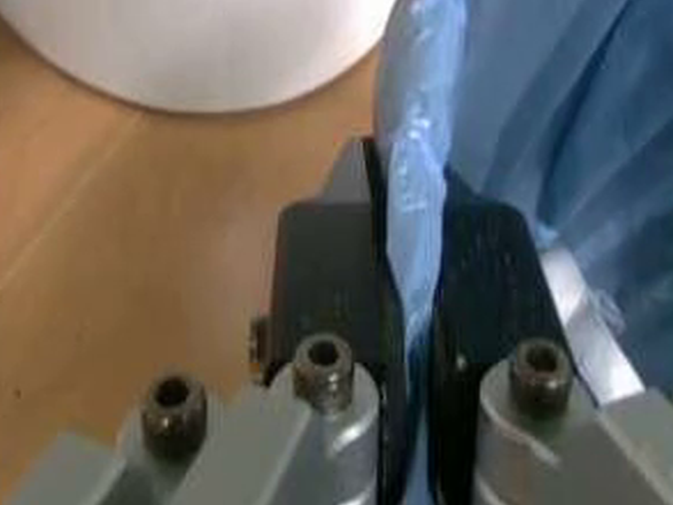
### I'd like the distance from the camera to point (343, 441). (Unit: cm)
8.7 cm

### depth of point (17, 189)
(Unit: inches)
17.4 in

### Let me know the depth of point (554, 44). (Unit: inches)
8.0 in

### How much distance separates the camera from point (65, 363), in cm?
41.6 cm

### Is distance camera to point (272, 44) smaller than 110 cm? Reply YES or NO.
YES

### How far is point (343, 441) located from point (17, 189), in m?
0.406 m

